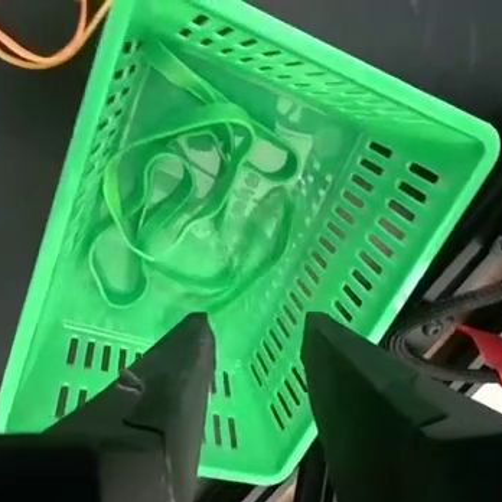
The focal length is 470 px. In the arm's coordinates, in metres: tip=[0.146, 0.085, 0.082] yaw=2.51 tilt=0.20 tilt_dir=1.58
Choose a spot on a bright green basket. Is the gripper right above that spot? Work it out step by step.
Bright green basket: at (273, 175)
Where the gripper would land: (222, 197)
Error right in the picture ≈ 0.020 m
Error up in the picture ≈ 0.007 m
Picture right, in the arm's axes = (cos(yaw), sin(yaw)) = (cos(2.51), sin(2.51)) = (-0.807, 0.590)
Picture up, in the arm's axes = (-sin(yaw), cos(yaw)) = (-0.590, -0.807)
Move = error right · picture right + error up · picture up = 0.020 · (-0.807, 0.590) + 0.007 · (-0.590, -0.807) = (-0.020, 0.006) m
New position = tip + move = (0.146, 0.085) + (-0.020, 0.006) = (0.126, 0.091) m
Distance to move = √((-0.020)² + 0.006²) = 0.021 m
Lined up (within 0.02 m)? 0.021 ≥ 0.02, so no
